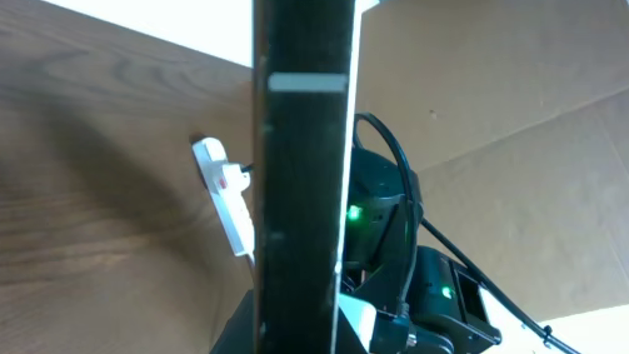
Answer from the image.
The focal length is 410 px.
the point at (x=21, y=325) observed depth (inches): 13.7
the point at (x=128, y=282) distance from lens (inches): 18.4
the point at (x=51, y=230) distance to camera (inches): 15.9
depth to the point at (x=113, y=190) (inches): 19.5
